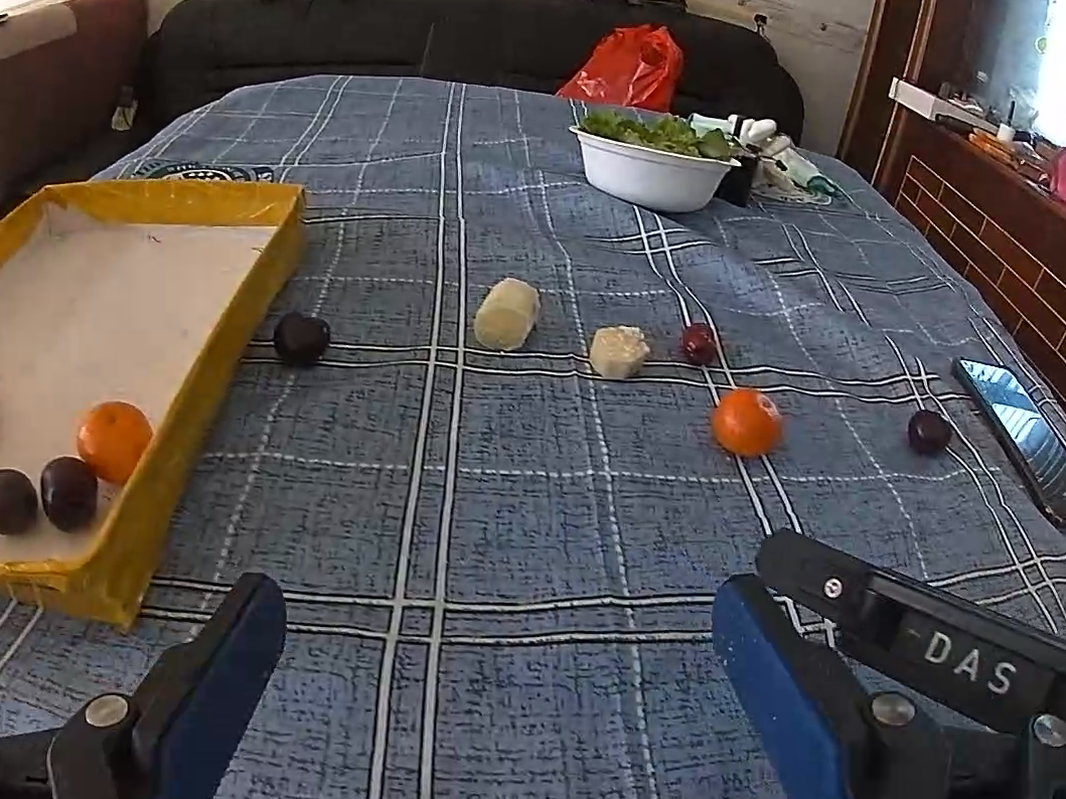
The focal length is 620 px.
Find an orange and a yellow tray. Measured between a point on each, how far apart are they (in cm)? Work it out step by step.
Orange: at (746, 421), depth: about 27.9 cm
Yellow tray: at (98, 585), depth: about 16.6 cm
Gap across the image: about 25.4 cm
Depth gap = 27.9 - 16.6 = 11.3 cm
Straight-line distance = sqrt(gap across the image^2 + depth gap^2) = sqrt(25.4^2 + 11.3^2) = 27.8 cm
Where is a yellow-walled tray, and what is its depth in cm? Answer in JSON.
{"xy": [159, 276], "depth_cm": 35.8}
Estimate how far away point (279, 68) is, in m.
1.403
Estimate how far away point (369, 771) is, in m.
0.161
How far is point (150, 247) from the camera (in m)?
0.384
